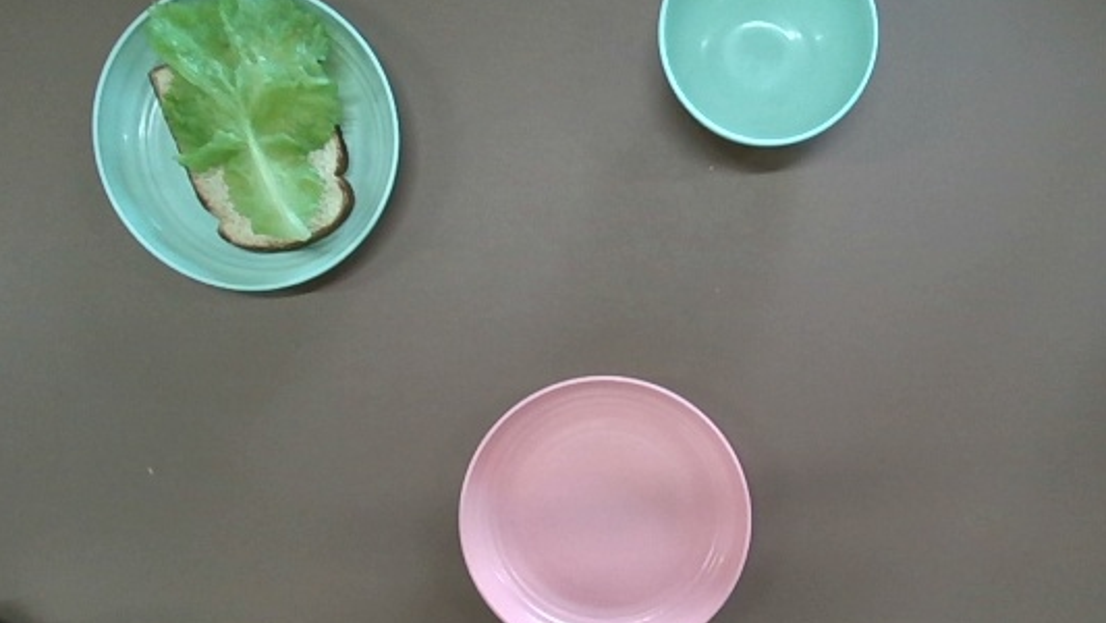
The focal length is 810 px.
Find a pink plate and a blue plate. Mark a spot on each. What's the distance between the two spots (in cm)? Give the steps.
Pink plate: pixel (604, 507), depth ≈ 56.5 cm
Blue plate: pixel (152, 196), depth ≈ 53.4 cm
Offset in the image plane ≈ 36.9 cm
Depth offset = 56.5 - 53.4 = 3.1 cm
Total distance = √(offset in the image plane² + depth offset²) = √(36.9² + 3.1²) = 37.0 cm
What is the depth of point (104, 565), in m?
0.569
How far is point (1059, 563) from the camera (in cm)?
57.1
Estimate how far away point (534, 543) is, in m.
0.567
